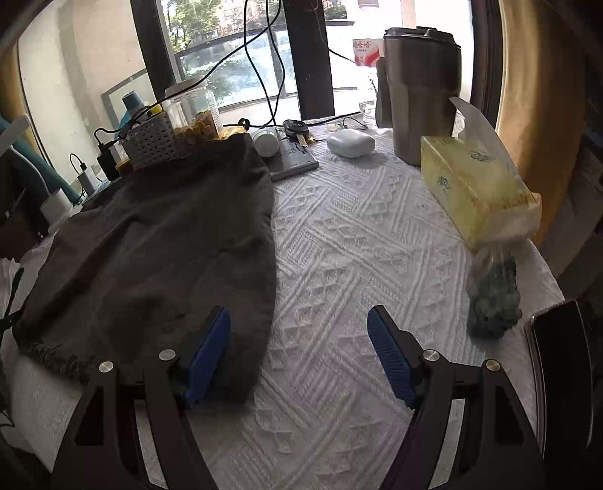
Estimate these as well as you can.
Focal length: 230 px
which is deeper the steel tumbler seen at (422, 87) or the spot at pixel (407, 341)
steel tumbler seen at (422, 87)
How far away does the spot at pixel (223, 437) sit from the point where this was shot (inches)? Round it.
4
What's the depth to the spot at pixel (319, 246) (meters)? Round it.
0.18
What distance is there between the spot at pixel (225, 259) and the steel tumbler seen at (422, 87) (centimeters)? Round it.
25
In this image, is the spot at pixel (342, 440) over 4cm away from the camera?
yep
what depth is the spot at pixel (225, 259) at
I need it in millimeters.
179
